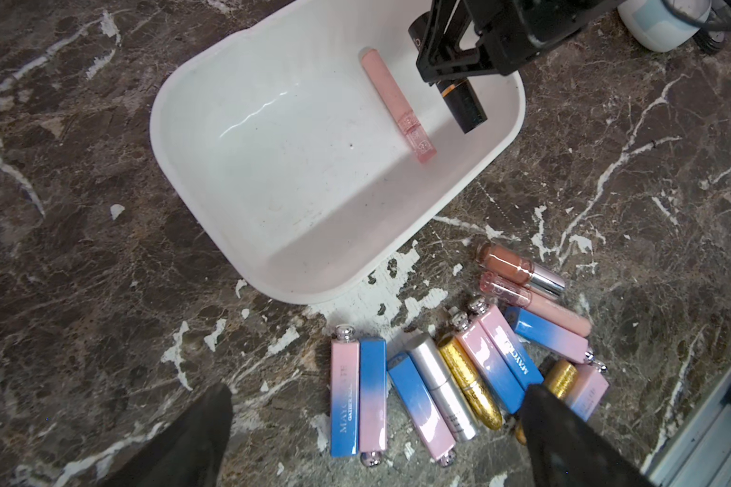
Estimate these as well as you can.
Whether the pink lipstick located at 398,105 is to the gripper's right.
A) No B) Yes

B

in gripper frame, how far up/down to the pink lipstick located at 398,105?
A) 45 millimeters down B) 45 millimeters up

B

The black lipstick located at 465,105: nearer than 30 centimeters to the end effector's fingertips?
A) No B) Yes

B

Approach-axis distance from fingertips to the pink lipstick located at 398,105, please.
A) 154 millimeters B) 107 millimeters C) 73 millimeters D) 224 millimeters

D

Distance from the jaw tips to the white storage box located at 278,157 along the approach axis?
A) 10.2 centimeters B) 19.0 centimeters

B

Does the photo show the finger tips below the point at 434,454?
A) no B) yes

A

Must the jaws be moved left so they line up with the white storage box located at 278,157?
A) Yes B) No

A

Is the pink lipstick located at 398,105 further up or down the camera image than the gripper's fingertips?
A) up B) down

A

